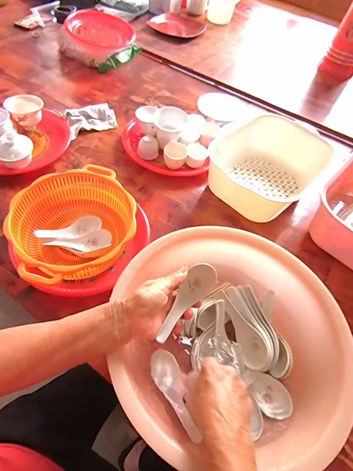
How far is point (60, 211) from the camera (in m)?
0.490
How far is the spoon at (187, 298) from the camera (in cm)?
40.3
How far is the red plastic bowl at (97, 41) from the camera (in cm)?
99.3
